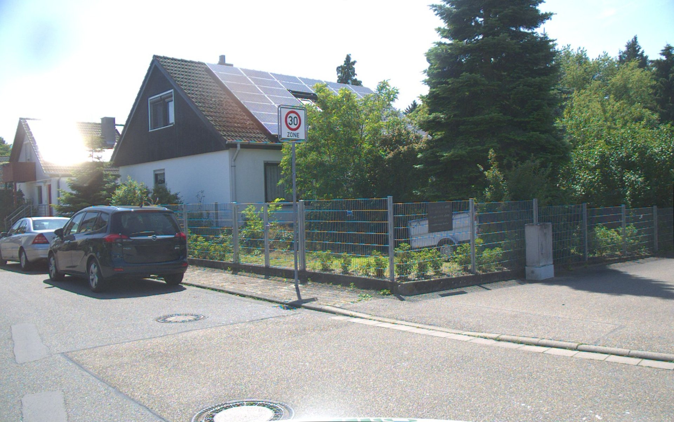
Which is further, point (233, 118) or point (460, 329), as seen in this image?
point (233, 118)

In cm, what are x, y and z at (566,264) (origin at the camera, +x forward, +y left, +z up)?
(1372, -542, -132)

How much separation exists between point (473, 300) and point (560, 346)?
9.76 feet

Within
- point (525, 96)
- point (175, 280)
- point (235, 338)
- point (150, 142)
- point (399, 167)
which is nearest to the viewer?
point (235, 338)

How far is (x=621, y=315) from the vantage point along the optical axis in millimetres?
7863

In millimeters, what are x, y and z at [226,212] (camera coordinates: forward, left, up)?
(19560, 4011, -150)

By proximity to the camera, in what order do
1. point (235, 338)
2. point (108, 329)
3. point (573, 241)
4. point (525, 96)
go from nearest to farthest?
1. point (235, 338)
2. point (108, 329)
3. point (573, 241)
4. point (525, 96)

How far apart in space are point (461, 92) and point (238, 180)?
8081 millimetres

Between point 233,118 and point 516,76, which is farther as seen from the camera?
point 233,118

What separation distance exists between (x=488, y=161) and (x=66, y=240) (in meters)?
10.9

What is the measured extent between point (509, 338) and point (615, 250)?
869cm

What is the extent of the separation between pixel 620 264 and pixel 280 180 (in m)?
11.6

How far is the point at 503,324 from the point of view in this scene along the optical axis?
7.27 metres

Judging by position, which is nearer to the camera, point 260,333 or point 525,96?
point 260,333

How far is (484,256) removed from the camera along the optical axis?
11.7 metres

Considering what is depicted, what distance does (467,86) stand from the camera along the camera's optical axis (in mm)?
15513

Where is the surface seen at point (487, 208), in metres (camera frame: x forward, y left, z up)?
(13.40, -3.42, -0.03)

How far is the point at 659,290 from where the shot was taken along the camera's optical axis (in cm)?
1036

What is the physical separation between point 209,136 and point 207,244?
231 inches

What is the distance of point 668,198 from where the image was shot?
19505 millimetres

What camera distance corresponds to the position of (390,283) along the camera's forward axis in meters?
9.96

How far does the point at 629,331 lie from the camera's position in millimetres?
6726

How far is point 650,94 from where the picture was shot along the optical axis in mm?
68475
